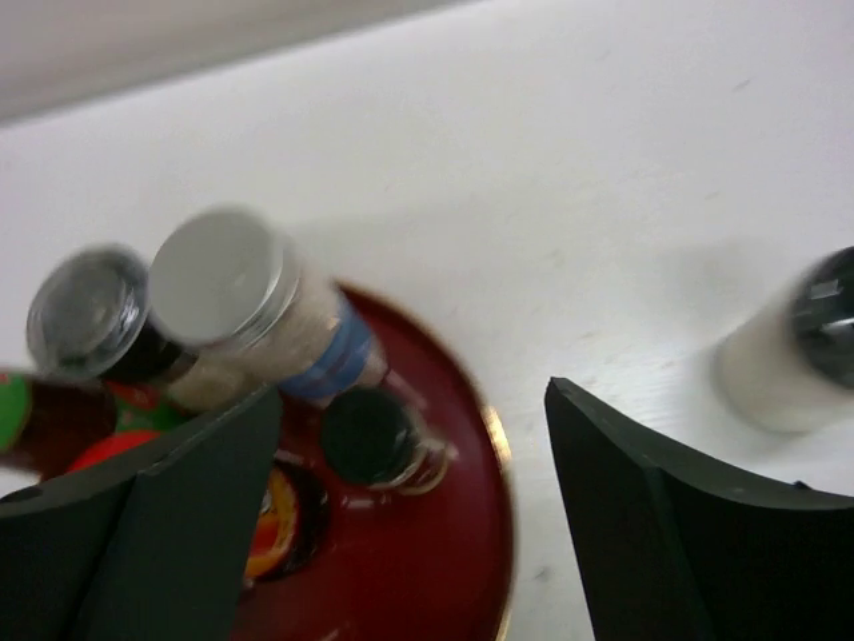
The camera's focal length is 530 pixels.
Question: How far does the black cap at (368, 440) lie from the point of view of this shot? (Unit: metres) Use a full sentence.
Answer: Relative to the camera, the black cap at (368, 440) sits at a depth of 0.214 metres.

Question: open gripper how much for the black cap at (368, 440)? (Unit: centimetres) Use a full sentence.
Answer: The physical width of the black cap at (368, 440) comes out to 4.0 centimetres.

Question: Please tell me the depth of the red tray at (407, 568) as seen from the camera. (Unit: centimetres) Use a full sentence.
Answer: The depth of the red tray at (407, 568) is 29.3 centimetres.

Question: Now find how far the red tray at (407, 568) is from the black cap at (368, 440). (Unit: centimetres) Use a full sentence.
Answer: Between the black cap at (368, 440) and the red tray at (407, 568), the distance is 12.0 centimetres.

